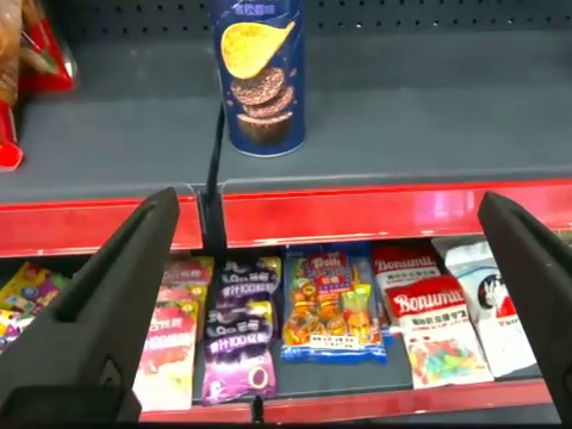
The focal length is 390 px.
Q: distance from camera to point (510,354)?
A: 59 centimeters.
Q: distance from camera to the blue can seen at (261,72)?
A: 26 centimeters.
Q: distance from camera to point (283,93)?
A: 27 centimeters.
Q: distance from camera to point (151,54)?
A: 46 centimeters.
Q: distance from camera to point (260,232)?
A: 29 centimeters.
